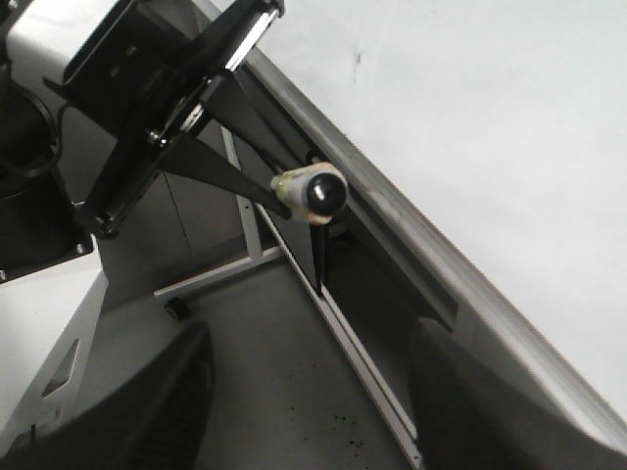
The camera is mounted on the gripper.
How much is the distance from pixel (276, 250) to pixel (515, 289)?
A) 2122mm
B) 1122mm
B) 1122mm
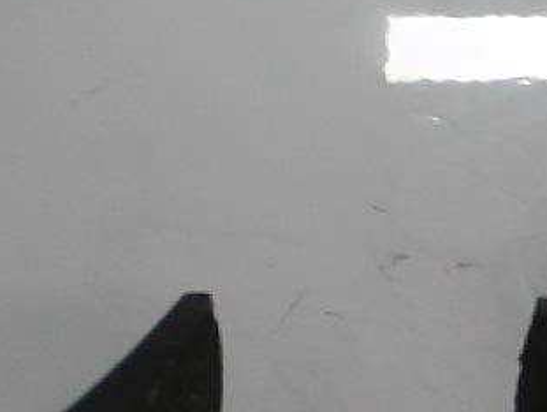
How much is the distance from pixel (516, 303) to pixel (414, 134)?
A) 194mm
B) 66mm
C) 114mm
B) 66mm
